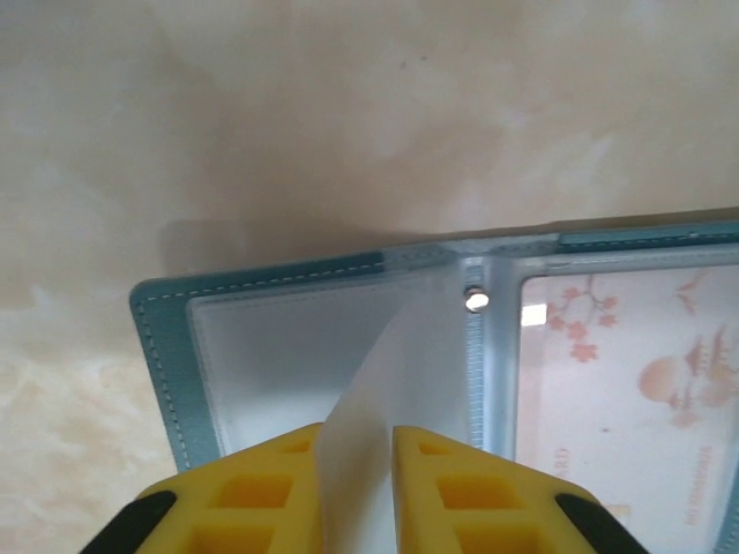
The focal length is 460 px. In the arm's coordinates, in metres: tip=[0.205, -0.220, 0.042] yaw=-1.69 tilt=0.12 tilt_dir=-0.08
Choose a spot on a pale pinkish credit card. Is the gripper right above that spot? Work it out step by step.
Pale pinkish credit card: pixel (622, 380)
Where the gripper would land: (365, 446)
Error right in the image ≈ 0.063 m
Error up in the image ≈ 0.003 m
Image right, in the arm's axes = (cos(yaw), sin(yaw)) = (cos(-1.69), sin(-1.69)) = (-0.119, -0.993)
Image up, in the arm's axes = (-sin(yaw), cos(yaw)) = (0.993, -0.119)
Move = error right · image right + error up · image up = 0.063 · (-0.119, -0.993) + 0.003 · (0.993, -0.119) = (-0.005, -0.063) m
Goal = tip + move = (0.205, -0.220) + (-0.005, -0.063) = (0.200, -0.283) m
Distance to move = √((-0.005)² + (-0.063)²) = 0.063 m
Lined up (within 0.02 m)? 0.063 ≥ 0.02, so no
